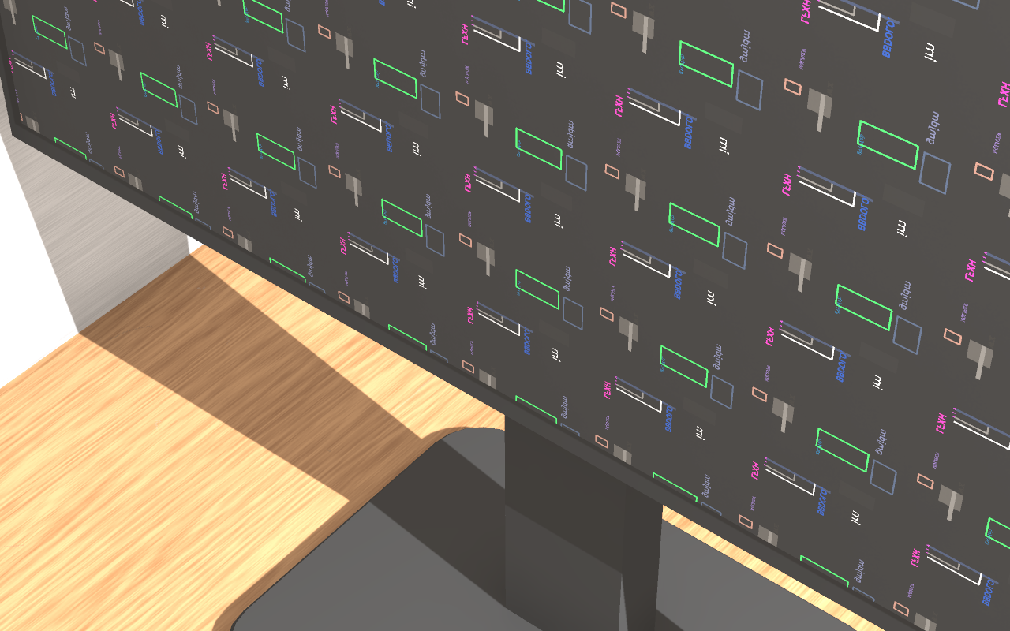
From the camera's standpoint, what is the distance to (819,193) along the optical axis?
1.978 ft

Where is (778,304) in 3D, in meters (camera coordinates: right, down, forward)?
(0.082, -0.003, 0.639)

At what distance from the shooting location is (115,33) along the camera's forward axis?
792 millimetres

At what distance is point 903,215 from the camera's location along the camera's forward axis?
0.59 m

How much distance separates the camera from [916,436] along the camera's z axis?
632 mm

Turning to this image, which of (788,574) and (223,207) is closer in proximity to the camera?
(788,574)

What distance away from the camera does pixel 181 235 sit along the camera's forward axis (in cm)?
102.0

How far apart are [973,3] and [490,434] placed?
434 millimetres

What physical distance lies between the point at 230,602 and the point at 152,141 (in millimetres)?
193

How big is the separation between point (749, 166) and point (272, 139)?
0.702 ft

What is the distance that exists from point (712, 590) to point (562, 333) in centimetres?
19.2

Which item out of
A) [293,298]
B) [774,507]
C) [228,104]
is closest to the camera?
[774,507]

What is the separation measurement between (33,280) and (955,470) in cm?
47.2

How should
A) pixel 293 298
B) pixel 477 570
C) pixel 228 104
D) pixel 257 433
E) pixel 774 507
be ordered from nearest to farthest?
pixel 774 507
pixel 228 104
pixel 477 570
pixel 257 433
pixel 293 298

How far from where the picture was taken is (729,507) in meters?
0.71

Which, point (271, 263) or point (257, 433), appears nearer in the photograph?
point (271, 263)

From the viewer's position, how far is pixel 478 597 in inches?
33.90

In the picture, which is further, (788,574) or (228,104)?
(228,104)

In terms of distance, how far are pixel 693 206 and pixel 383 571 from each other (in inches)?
11.38

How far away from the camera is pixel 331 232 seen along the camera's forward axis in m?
0.77

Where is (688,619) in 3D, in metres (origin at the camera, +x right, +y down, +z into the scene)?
(0.073, 0.121, 0.852)

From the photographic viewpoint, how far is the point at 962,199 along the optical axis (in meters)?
0.57

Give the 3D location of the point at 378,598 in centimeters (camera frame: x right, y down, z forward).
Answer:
(-5.1, 11.4, 86.1)
